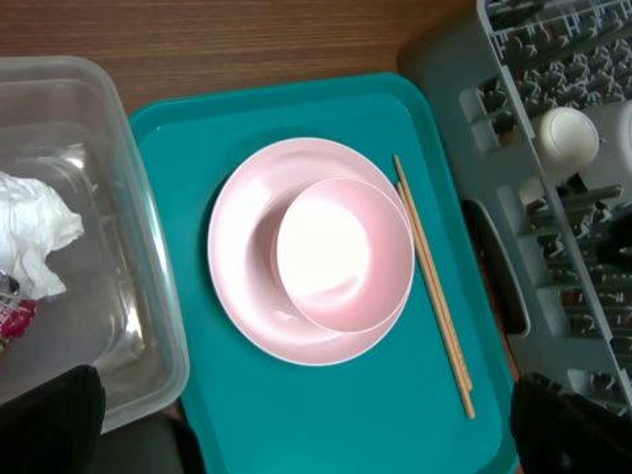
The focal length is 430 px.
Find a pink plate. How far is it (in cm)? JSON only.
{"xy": [298, 162], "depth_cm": 36.1}
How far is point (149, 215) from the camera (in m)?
0.22
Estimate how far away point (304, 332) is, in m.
0.35
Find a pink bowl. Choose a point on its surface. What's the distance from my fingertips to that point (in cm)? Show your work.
Where the fingertips would meet: at (305, 389), depth ≈ 9.5 cm
Pink bowl: at (344, 242), depth ≈ 37.5 cm
Forward = object depth − fingertip depth = 37.5 − 9.5 = 28.0 cm
Right of the fingertips ≈ 3.1 cm
Down from the fingertips ≈ -2.9 cm
Distance = √(forward² + right² + down²) = √(28.0² + 3.1² + (-2.9)²) = 28.3 cm
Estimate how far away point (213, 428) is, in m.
0.32
